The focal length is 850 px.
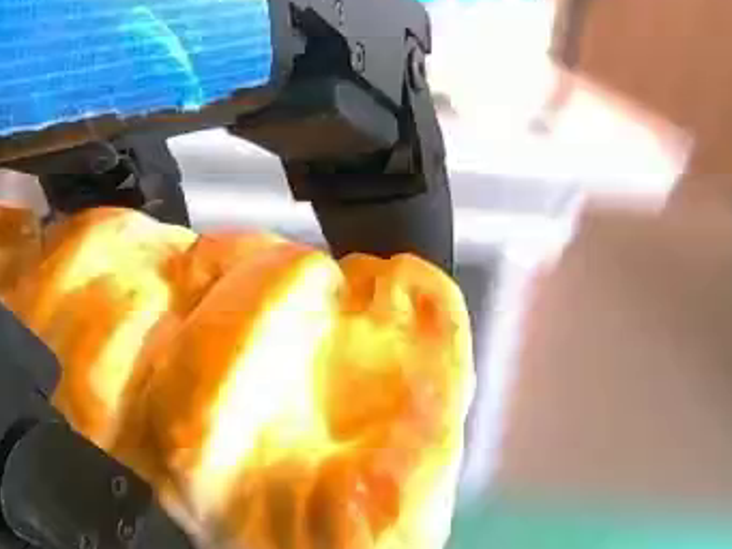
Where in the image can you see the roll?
(250, 417)

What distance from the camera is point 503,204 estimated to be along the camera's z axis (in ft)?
3.330

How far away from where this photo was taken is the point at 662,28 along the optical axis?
3136 millimetres

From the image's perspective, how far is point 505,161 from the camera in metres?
0.995

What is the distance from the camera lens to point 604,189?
1.014 meters

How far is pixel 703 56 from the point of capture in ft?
10.117
